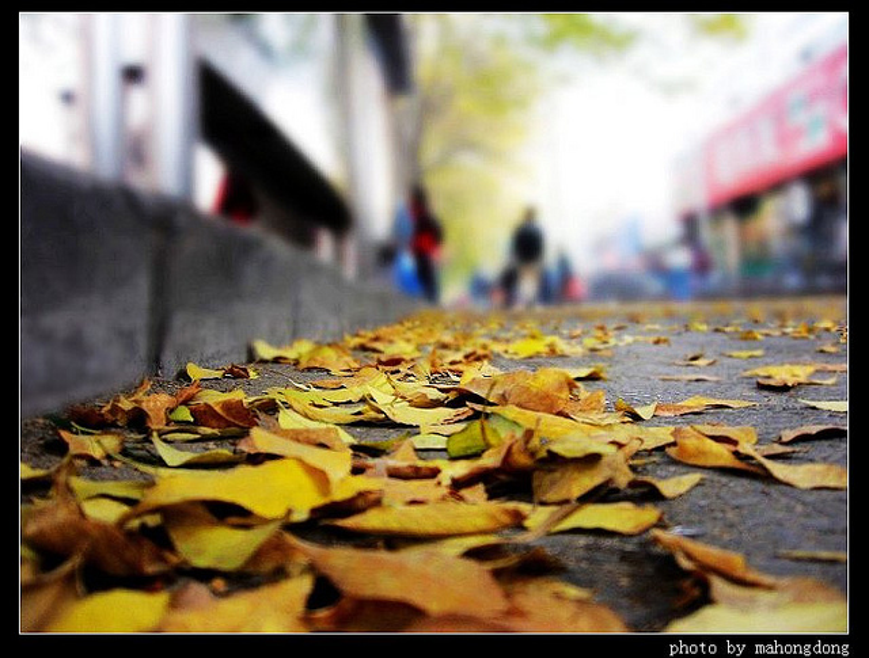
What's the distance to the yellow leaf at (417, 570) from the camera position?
345 millimetres
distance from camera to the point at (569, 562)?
380 millimetres
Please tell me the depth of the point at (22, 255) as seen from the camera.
467 millimetres
